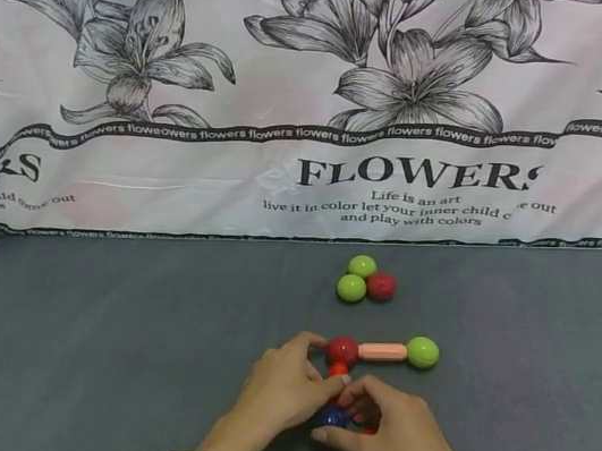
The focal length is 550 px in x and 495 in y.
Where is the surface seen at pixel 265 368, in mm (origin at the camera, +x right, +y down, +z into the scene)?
(-33, 149, 535)

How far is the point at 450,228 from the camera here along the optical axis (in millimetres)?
721

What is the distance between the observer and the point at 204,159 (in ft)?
2.143

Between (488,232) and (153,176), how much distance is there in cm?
43.6

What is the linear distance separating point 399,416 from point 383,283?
205 mm

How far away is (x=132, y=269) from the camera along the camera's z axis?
724 millimetres

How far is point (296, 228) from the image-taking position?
73.9cm

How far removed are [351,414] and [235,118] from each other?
359 millimetres

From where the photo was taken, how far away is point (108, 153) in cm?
64.5

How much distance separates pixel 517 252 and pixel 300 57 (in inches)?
16.40

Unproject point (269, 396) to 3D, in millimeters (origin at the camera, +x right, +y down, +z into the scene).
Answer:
(-28, 165, 501)

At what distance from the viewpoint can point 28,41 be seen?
528 millimetres

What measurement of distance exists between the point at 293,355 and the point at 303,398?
54 mm

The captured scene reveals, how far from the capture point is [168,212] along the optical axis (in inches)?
28.75

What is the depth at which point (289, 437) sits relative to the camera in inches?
22.26

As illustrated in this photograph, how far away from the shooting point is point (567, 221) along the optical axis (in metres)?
0.709

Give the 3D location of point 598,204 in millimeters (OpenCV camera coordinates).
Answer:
(373, -30, 691)

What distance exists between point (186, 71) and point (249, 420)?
37.6cm
